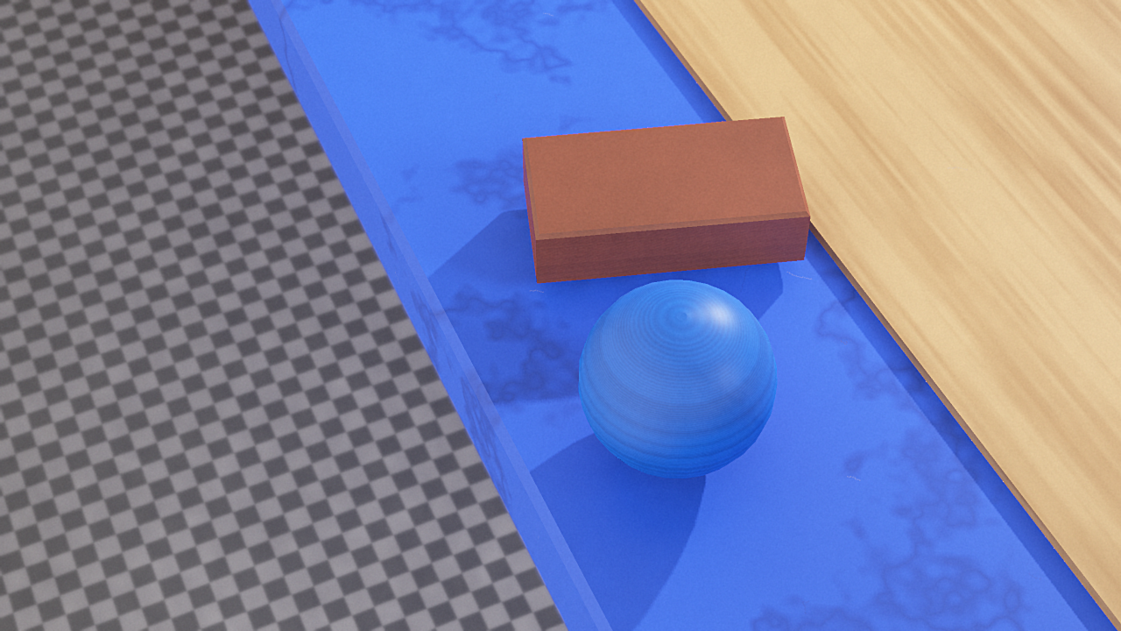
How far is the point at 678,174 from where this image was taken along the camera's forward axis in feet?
1.33

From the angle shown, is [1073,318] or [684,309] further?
[1073,318]

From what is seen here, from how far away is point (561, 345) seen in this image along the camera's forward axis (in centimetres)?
40.0

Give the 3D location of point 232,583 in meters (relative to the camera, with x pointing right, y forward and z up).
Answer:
(-0.216, 1.211, -0.176)

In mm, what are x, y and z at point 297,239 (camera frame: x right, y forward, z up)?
(-201, 1401, 58)

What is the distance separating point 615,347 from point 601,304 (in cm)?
5.3

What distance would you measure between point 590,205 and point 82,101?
1175 millimetres

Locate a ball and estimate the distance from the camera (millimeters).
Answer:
(677, 379), 349 millimeters

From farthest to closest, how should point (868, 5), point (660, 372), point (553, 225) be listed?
point (868, 5) > point (553, 225) > point (660, 372)

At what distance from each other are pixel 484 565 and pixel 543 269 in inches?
32.92

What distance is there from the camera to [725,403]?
1.152 feet

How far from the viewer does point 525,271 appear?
413 millimetres

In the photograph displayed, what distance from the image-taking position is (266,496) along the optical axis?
125.4cm

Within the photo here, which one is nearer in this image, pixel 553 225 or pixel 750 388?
pixel 750 388

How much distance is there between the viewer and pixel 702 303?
0.36 metres

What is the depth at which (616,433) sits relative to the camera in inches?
14.06

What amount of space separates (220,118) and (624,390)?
1.18 m

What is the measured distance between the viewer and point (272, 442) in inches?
50.49
